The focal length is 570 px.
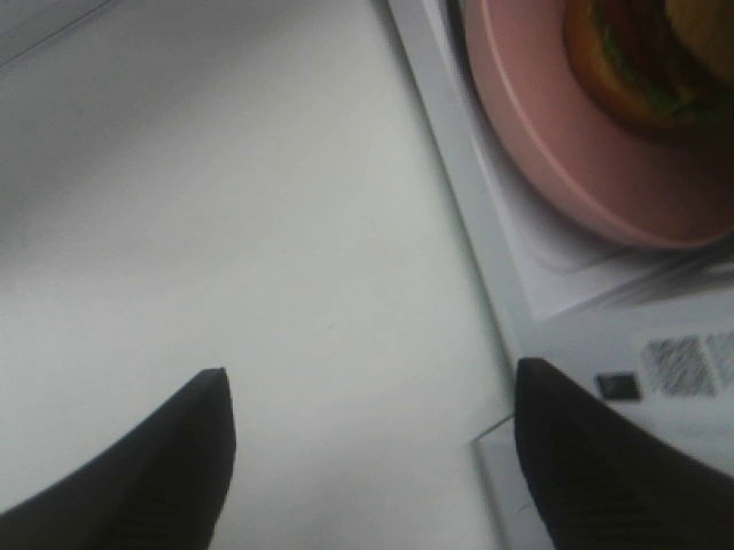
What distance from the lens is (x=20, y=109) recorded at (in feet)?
0.823

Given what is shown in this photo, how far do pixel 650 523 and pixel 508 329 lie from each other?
230 mm

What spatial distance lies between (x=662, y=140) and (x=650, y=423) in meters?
0.185

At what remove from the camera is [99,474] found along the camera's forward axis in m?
0.078

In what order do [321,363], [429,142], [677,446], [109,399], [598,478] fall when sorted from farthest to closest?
[429,142]
[321,363]
[109,399]
[677,446]
[598,478]

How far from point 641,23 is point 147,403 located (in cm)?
29.1

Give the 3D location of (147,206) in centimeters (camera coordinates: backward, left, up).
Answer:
(-26.3, 10.1, 2.2)

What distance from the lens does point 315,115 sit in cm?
30.8

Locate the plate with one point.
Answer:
[539,149]

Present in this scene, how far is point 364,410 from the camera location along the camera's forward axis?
287 mm

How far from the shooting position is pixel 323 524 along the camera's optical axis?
267mm

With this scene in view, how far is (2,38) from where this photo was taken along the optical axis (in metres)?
0.248

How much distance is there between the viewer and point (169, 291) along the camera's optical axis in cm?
25.9

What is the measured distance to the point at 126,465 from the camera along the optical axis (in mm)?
80

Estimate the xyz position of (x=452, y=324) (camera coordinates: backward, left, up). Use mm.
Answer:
(-318, -47, -39)

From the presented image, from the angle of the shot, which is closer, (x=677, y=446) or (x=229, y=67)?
(x=677, y=446)

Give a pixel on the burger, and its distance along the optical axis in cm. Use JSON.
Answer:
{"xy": [655, 57], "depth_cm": 28.6}

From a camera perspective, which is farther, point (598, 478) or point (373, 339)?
point (373, 339)

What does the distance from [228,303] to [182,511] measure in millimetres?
183
